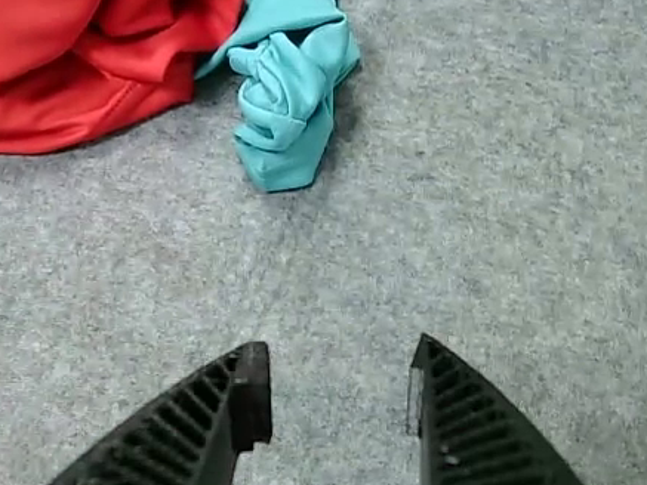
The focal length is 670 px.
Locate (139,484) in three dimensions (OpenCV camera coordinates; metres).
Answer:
(-0.026, 0.034, 0.093)

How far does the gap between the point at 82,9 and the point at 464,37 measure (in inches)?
7.56

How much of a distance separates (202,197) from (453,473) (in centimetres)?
24.8

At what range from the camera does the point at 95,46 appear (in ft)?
1.084

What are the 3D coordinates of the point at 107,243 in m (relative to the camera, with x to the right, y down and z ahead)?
(-0.103, 0.000, 0.318)

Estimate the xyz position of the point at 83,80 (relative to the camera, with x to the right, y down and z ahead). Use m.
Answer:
(-0.120, -0.081, 0.334)

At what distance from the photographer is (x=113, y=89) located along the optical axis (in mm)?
332

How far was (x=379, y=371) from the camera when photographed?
289mm

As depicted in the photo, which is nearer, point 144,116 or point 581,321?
point 581,321

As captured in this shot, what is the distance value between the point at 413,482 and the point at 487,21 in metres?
0.239

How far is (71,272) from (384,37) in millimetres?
201

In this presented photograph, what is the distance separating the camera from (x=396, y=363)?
0.954ft

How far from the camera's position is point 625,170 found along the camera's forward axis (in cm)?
32.6

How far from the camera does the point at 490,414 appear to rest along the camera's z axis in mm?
110

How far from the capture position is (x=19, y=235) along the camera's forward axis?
1.051 feet

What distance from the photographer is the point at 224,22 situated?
1.095 ft

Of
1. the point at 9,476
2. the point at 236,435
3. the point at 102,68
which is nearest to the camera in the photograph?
the point at 236,435

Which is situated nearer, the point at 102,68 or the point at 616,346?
the point at 616,346

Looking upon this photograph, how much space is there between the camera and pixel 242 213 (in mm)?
322

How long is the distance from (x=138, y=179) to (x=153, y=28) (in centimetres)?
7.5

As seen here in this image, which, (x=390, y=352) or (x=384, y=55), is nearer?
(x=390, y=352)

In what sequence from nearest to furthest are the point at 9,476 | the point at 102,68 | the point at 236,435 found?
the point at 236,435
the point at 9,476
the point at 102,68
